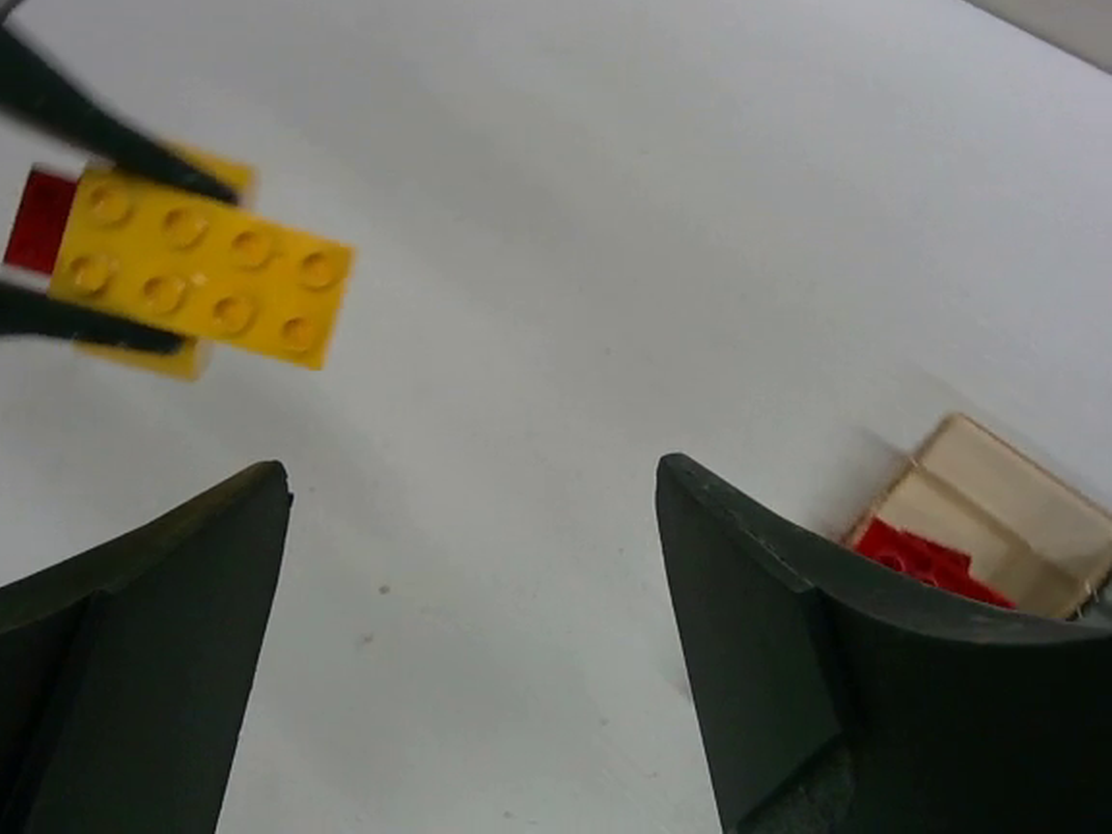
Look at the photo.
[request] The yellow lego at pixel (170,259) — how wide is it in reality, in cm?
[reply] 3.2 centimeters.
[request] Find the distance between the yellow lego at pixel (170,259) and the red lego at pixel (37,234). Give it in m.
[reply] 0.066 meters.
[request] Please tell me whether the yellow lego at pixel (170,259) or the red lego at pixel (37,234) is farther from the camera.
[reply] The red lego.
